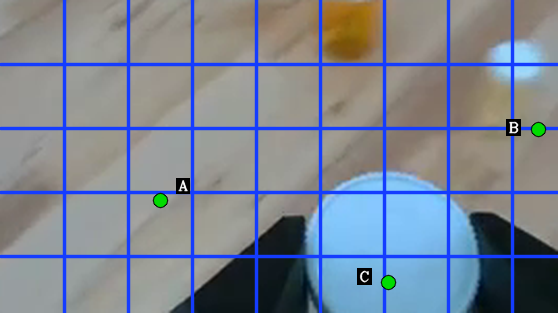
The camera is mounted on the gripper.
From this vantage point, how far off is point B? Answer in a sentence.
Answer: The picture puts point B at a depth of 402 millimetres.
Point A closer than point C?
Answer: No.
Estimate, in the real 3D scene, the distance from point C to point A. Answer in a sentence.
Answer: The direct distance between point C and point A works out to 303 millimetres.
